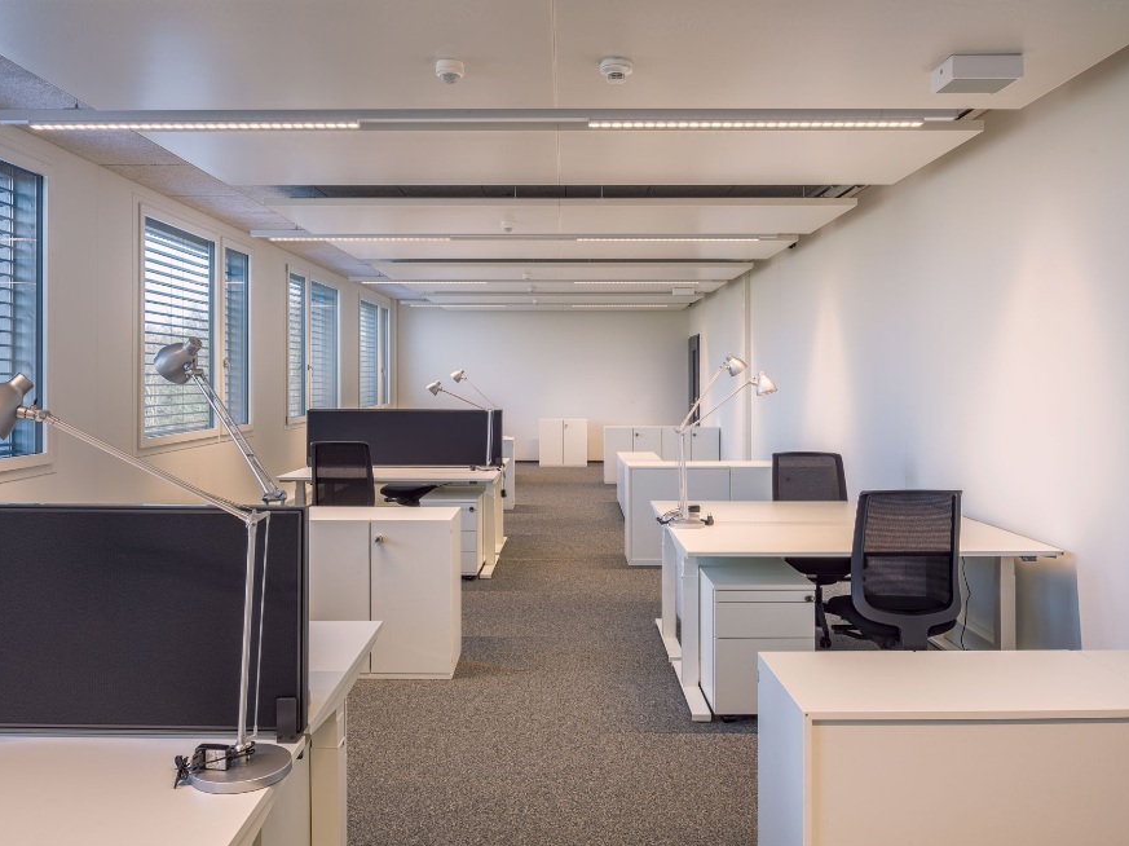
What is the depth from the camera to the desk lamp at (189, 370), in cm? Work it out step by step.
Edges: (175, 342), (266, 504)
Real span across the view ≈ 38.3 cm
Span in the image = √((266 - 175)² + (504 - 342)²) = 186 px
Focal length ≈ 830 px
Distance = focal length × real span / span in the image = 830 × 38.3 / 186 = 170.9 cm
